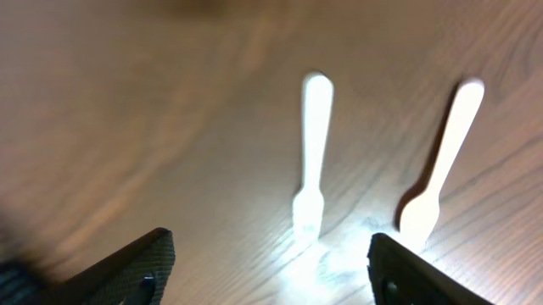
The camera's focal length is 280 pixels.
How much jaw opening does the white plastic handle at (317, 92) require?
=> Approximately 2.3 cm
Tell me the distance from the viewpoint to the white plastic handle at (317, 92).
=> Approximately 25.1 cm
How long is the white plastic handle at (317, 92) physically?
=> Approximately 10.8 cm
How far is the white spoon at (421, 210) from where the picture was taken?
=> Approximately 26.4 cm
